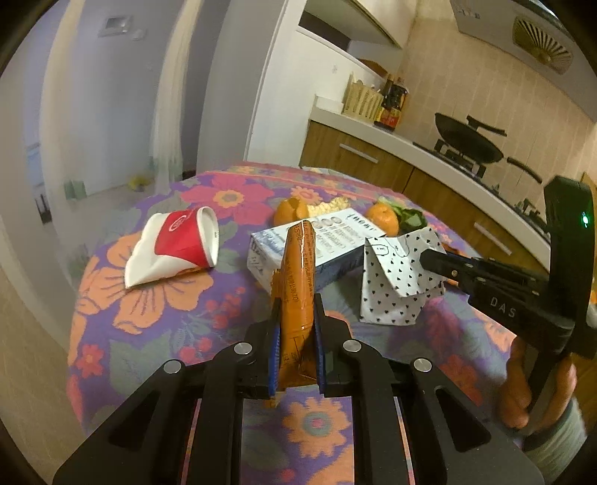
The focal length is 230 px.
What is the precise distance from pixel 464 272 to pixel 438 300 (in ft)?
0.36

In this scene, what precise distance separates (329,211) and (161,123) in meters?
0.74

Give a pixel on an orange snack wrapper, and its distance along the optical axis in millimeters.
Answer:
(299,261), 114 millimeters

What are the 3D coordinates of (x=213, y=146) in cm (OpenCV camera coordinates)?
(-30.2, -35.8, 72.9)

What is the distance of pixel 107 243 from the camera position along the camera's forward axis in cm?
17.5

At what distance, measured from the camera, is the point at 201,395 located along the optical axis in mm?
63

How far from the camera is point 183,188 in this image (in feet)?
0.93

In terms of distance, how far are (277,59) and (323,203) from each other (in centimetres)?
48.4

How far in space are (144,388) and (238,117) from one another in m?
0.71

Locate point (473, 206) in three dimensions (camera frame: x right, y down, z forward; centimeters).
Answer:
(46.5, -10.7, 47.2)

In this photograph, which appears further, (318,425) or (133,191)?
(133,191)

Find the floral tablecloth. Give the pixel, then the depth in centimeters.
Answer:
(157,317), 14.0 centimeters

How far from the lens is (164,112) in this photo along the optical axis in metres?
0.60

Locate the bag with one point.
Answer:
(392, 287)

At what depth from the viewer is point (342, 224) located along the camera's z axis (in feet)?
0.73

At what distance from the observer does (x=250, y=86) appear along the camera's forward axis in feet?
1.70

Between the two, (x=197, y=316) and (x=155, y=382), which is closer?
(x=155, y=382)

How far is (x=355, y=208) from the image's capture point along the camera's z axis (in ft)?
1.13

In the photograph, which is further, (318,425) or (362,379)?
(318,425)

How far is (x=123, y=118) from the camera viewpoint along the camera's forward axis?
3.758 feet
